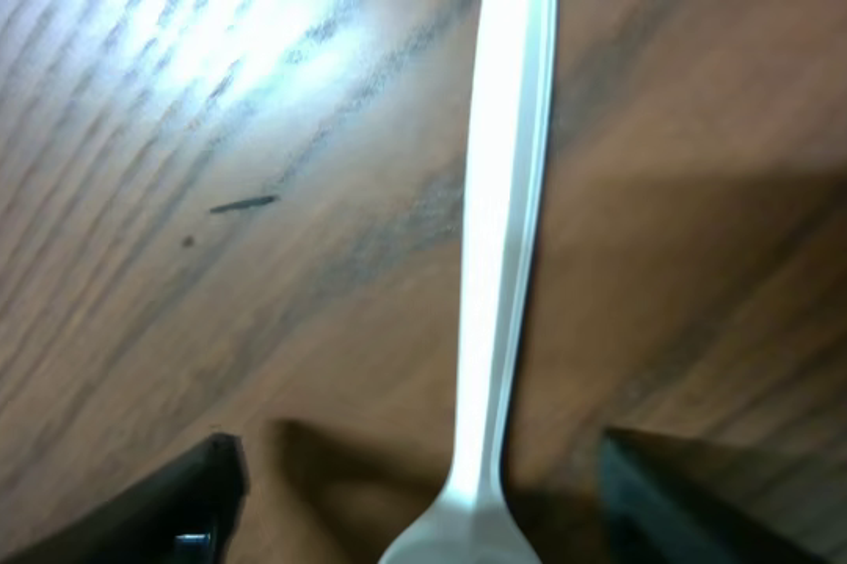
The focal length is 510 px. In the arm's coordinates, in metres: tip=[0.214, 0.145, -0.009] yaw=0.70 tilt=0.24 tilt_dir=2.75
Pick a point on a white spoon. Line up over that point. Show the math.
White spoon: at (463, 533)
Where the gripper would land: (412, 442)
Error right in the picture: about 0.011 m
Error up in the picture: about -0.012 m
Picture right, in the arm's axes = (cos(yaw), sin(yaw)) = (cos(0.70), sin(0.70)) = (0.765, 0.644)
Picture up, in the arm's axes = (-sin(yaw), cos(yaw)) = (-0.644, 0.765)
Move = error right * picture right + error up * picture up = 0.011 * (0.765, 0.644) + (-0.012) * (-0.644, 0.765) = (0.016, -0.002) m
New position = tip + move = (0.214, 0.145) + (0.016, -0.002) = (0.230, 0.143) m
Length of the move = sqrt(0.016^2 + (-0.002)^2) = 0.016 m
Lined up to begin with (within 0.02 m)? 0.016 < 0.02, so yes
